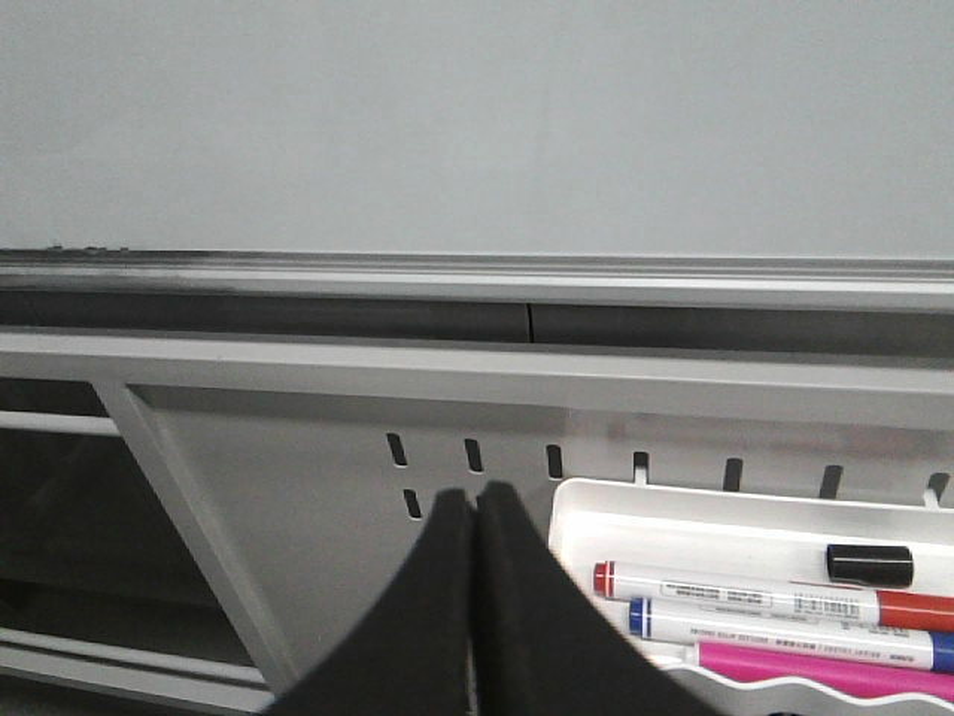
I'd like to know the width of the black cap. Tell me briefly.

Roughly 0.6 inches.

